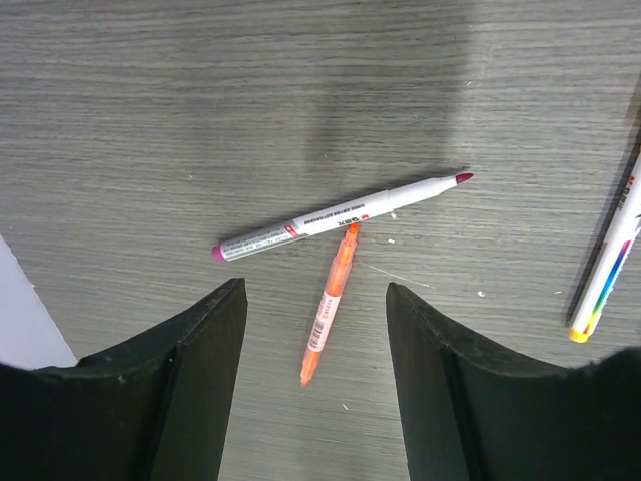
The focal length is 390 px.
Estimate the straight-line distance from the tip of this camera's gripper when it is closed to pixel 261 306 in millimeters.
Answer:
100

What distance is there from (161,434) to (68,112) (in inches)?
7.17

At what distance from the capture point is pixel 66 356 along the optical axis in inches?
12.82

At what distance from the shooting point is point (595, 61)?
0.138 meters

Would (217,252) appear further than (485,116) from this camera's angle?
Yes

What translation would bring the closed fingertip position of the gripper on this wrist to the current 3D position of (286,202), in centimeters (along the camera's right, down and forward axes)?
(-1.5, -3.7, 4.5)

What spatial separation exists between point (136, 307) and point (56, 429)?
0.239 m

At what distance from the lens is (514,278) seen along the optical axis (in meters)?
0.195

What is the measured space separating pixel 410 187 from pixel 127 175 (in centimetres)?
14.4

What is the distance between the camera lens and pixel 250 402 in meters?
0.306

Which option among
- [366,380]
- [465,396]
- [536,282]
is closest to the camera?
[465,396]

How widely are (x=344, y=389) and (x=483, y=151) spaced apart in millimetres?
186

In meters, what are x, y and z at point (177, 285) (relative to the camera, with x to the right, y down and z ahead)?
(-0.089, 0.026, 0.244)

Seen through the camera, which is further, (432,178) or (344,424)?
(344,424)

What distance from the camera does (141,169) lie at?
20.0 centimetres

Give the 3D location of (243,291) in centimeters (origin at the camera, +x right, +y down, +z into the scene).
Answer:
(-2.7, 1.7, 14.0)

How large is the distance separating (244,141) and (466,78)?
0.319ft

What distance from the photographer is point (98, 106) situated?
7.25 inches

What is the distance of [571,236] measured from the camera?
177mm

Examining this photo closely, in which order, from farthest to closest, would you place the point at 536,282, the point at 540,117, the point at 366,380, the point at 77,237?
the point at 366,380
the point at 77,237
the point at 536,282
the point at 540,117

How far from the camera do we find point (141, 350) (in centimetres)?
7.9

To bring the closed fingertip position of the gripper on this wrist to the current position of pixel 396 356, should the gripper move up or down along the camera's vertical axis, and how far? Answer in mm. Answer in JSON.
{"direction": "down", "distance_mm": 20}

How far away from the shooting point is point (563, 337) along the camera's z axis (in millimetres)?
211

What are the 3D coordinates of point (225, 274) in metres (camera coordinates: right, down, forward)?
(-0.056, 0.018, 0.232)

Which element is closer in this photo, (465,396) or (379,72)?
(465,396)

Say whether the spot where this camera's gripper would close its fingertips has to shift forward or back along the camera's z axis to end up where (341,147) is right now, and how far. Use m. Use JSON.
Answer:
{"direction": "forward", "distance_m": 0.024}
